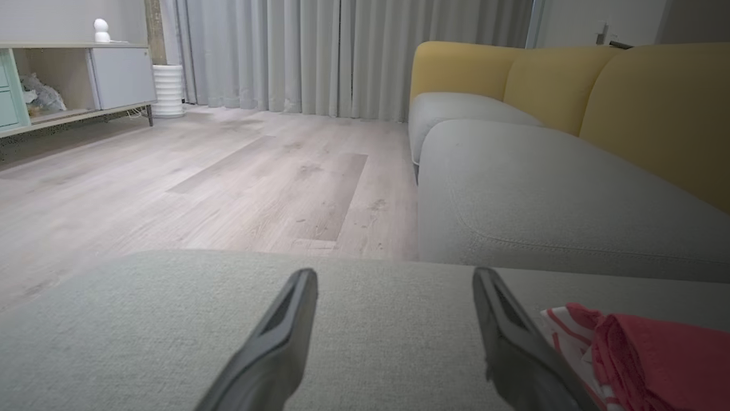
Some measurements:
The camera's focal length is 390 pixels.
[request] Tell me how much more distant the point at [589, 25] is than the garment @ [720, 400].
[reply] roughly 6.6 feet
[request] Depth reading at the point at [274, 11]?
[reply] roughly 11.2 feet
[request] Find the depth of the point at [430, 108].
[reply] roughly 6.4 feet
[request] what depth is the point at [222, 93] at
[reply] roughly 11.9 feet
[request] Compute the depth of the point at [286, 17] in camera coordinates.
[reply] roughly 11.2 feet
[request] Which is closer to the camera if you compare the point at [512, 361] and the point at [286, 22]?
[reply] the point at [512, 361]
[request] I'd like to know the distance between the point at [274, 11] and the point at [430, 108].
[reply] roughly 7.0 feet
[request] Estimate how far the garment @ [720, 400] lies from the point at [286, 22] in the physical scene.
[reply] roughly 12.2 feet
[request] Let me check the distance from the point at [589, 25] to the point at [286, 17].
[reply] roughly 7.6 feet
